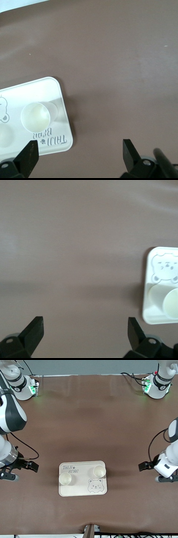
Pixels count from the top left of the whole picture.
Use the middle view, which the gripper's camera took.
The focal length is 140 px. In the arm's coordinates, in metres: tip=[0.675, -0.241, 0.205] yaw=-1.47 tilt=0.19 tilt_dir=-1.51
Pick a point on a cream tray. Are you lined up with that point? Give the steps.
Cream tray: pixel (153, 317)
Going straight down, the gripper lands at: (75, 287)
Offset right in the image ~ 0.219 m
Offset up in the image ~ -0.102 m
Image right, in the arm's axes = (cos(yaw), sin(yaw)) = (cos(-1.47), sin(-1.47)) = (0.101, -0.995)
Image up, in the arm's axes = (-sin(yaw), cos(yaw)) = (0.995, 0.101)
Move = offset right * image right + offset up * image up = 0.219 * (0.101, -0.995) + (-0.102) * (0.995, 0.101) = (-0.079, -0.228) m
New position = tip + move = (0.675, -0.241) + (-0.079, -0.228) = (0.596, -0.469) m
Length of the move = sqrt((-0.079)**2 + (-0.228)**2) = 0.241 m
Lined up (within 0.02 m)? 0.241 >= 0.02, so no
